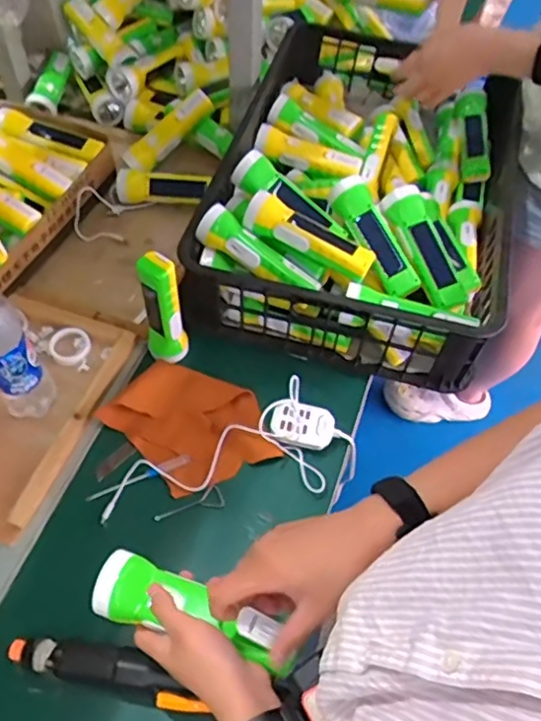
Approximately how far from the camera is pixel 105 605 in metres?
0.486

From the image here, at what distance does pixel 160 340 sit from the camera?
787 millimetres

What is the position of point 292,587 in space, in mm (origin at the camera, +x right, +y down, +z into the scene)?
(15, 161, 428)

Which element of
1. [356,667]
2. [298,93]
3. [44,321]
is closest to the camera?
[356,667]

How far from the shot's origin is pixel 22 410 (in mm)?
741

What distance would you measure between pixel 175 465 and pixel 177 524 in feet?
0.230

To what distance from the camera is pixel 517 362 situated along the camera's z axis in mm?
1455

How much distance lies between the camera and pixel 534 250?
3.313 feet

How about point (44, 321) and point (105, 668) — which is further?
point (44, 321)

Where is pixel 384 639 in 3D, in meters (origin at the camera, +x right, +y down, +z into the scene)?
(0.062, 0.151, 0.328)

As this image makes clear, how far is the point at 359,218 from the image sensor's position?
2.605ft

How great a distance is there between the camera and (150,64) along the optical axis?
1090 mm

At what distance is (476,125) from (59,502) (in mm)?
929

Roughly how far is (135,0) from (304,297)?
79.4 centimetres

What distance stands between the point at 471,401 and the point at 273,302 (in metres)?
1.096

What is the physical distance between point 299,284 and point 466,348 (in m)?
0.219

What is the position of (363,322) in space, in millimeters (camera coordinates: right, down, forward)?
(115, -48, 751)

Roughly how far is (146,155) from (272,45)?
1.130ft

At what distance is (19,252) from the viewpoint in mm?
825

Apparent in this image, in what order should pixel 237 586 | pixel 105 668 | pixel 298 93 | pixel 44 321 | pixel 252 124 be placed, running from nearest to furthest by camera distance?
pixel 237 586 → pixel 105 668 → pixel 44 321 → pixel 252 124 → pixel 298 93

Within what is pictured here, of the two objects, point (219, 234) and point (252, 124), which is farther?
point (252, 124)

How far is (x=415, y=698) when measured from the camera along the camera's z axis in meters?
0.310

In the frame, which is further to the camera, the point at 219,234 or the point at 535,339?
the point at 535,339
